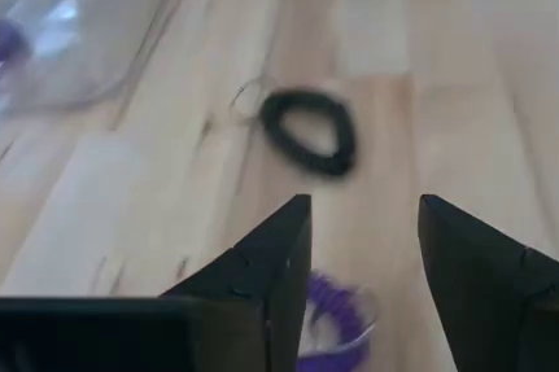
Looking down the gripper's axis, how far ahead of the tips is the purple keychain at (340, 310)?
2.0 centimetres ahead.
